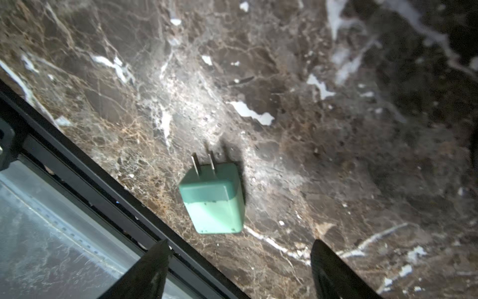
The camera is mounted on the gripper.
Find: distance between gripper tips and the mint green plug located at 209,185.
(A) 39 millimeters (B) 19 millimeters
(A) 39 millimeters

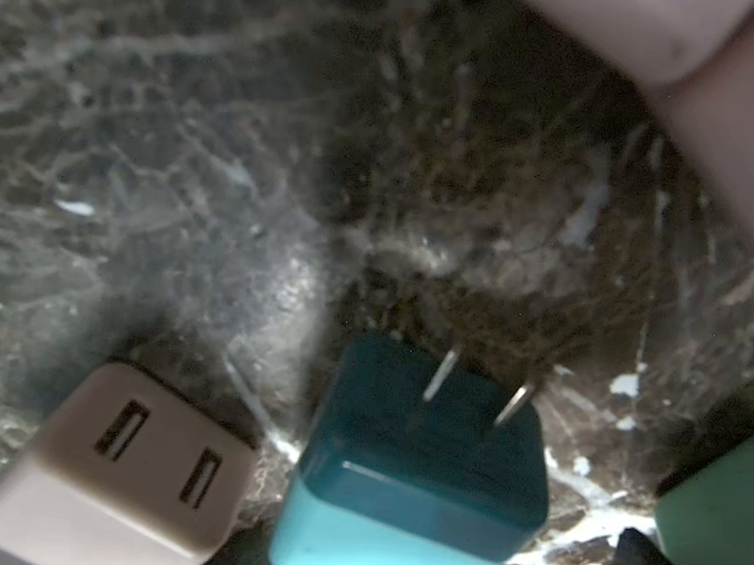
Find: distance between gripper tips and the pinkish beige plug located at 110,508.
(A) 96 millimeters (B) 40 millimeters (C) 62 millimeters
(C) 62 millimeters

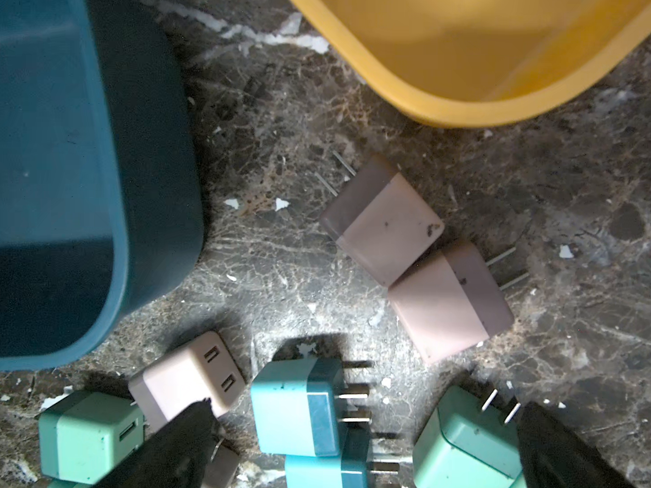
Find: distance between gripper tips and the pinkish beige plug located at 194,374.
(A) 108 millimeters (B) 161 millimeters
(A) 108 millimeters

